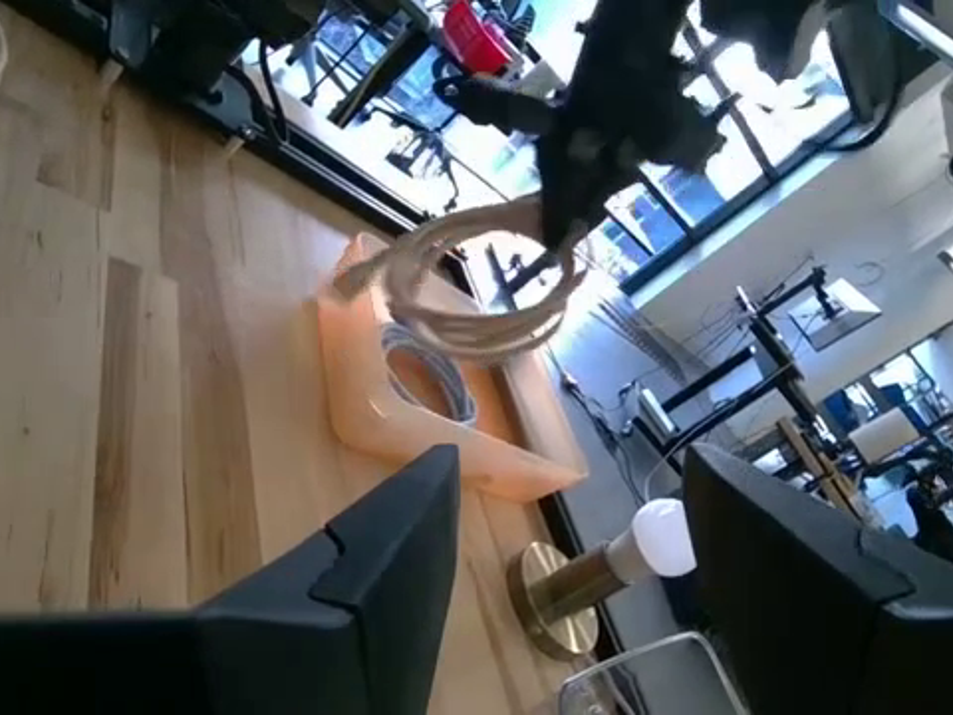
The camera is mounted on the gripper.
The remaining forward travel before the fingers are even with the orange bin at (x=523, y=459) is 0.39 metres.
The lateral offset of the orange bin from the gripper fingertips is 0.01 metres to the left.
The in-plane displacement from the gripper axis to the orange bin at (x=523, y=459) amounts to 0.01 metres to the left and 0.22 metres down.
